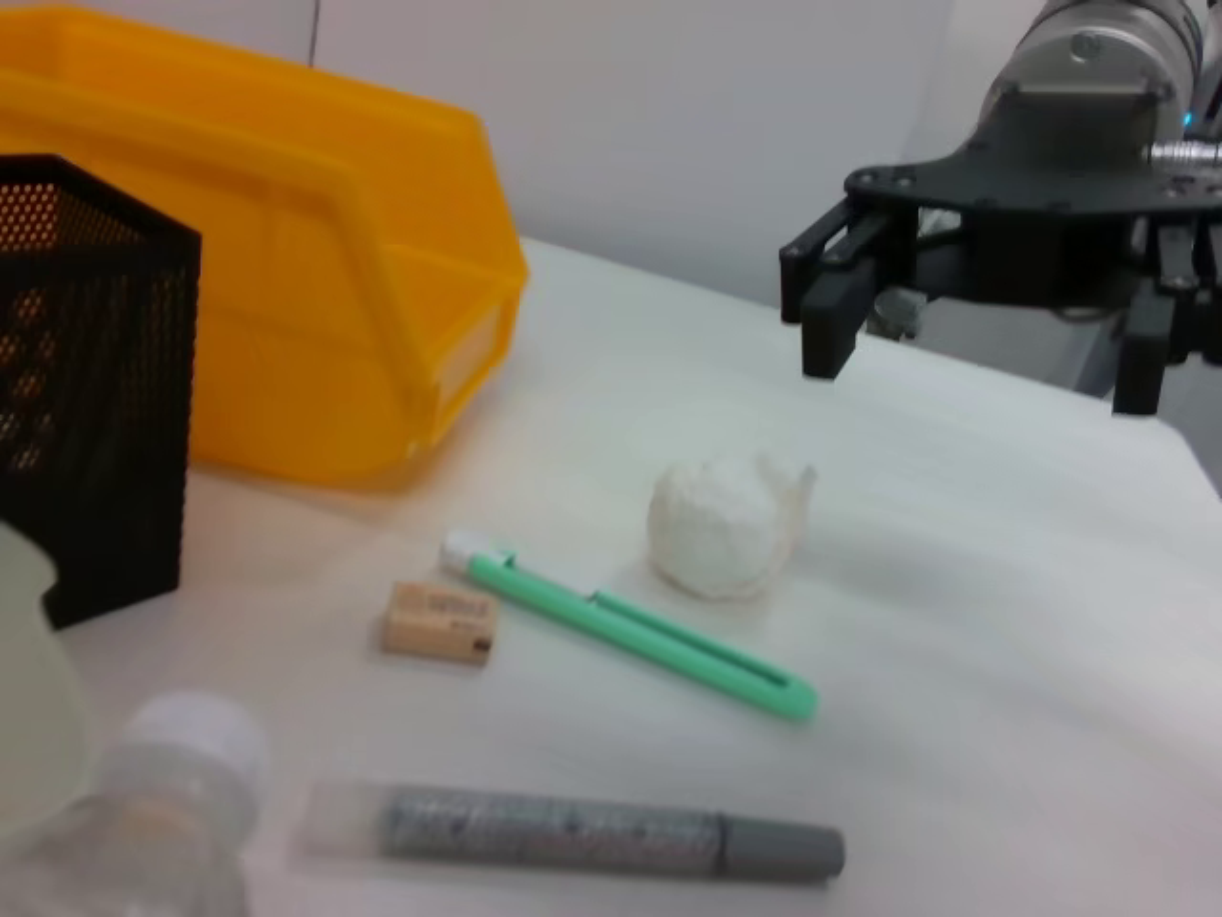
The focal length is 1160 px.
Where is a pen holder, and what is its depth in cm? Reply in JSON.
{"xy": [100, 272], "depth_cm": 27.8}
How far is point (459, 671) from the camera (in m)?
0.339
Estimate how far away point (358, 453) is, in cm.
40.0
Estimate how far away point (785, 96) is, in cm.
76.5
